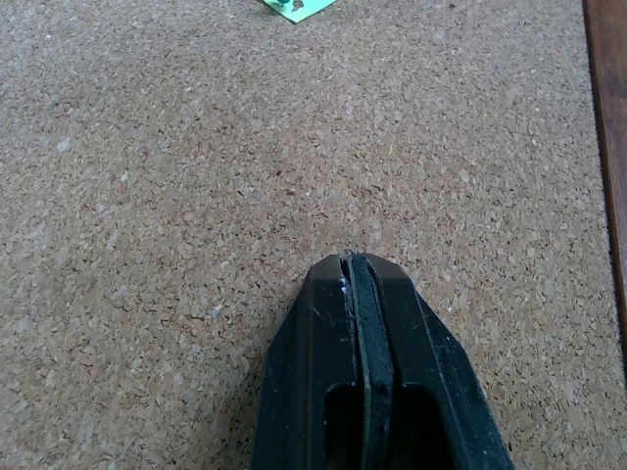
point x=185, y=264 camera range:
10.6 cm.
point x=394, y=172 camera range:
12.2 cm.
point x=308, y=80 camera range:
13.7 cm.
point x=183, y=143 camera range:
12.3 cm.
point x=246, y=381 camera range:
9.4 cm.
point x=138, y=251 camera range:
10.8 cm.
